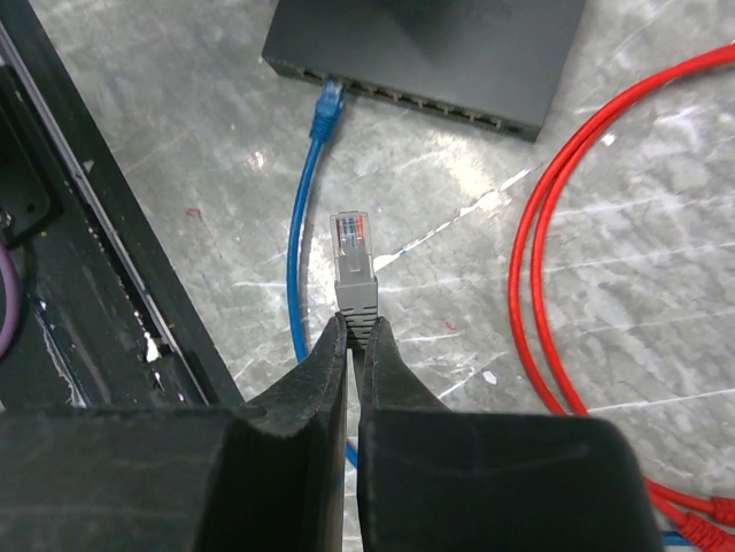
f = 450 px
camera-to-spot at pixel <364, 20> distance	24 cm
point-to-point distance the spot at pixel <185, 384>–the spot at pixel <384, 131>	20 cm
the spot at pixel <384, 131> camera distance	26 cm
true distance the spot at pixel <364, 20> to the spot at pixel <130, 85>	17 cm
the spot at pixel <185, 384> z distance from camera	28 cm
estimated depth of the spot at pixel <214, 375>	28 cm
